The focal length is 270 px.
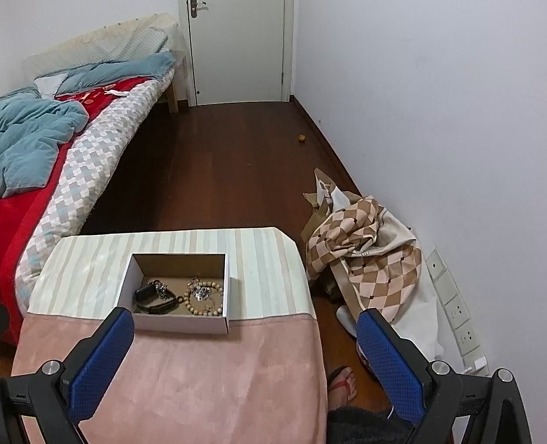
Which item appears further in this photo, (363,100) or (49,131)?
(363,100)

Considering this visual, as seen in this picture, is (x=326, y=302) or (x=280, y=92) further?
(x=280, y=92)

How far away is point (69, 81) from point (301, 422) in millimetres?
2460

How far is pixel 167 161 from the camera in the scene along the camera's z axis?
1.569 meters

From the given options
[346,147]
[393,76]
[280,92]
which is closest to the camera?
[393,76]

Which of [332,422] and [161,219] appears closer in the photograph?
[332,422]

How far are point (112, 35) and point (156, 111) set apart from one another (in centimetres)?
86.3

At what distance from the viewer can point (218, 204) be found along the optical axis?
51.66 inches

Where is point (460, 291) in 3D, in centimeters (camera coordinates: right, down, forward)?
(56.3, 19.6, 63.6)

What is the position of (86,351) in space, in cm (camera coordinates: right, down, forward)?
(-6.2, 4.4, 6.6)

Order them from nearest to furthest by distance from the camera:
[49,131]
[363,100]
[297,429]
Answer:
1. [297,429]
2. [49,131]
3. [363,100]

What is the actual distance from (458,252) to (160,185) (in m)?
1.417

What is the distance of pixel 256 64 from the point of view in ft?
6.786

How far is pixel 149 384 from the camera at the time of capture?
334 millimetres

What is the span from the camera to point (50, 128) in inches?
26.96

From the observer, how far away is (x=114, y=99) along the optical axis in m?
1.152

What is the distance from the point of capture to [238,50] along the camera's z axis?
1.951 m

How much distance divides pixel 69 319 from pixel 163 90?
1572 mm

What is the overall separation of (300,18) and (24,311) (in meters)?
2.368

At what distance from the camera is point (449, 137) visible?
0.647m

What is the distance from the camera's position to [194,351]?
386 mm

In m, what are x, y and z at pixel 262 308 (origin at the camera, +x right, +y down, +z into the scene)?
(-0.018, 0.151, 0.454)

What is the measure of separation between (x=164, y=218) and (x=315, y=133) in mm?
1218
